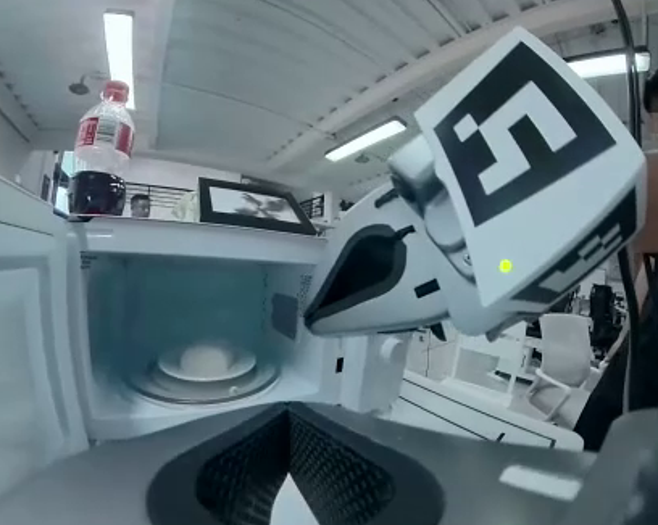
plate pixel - (213, 374)
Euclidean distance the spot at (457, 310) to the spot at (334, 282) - 3.4 inches.
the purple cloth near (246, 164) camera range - Not visible.
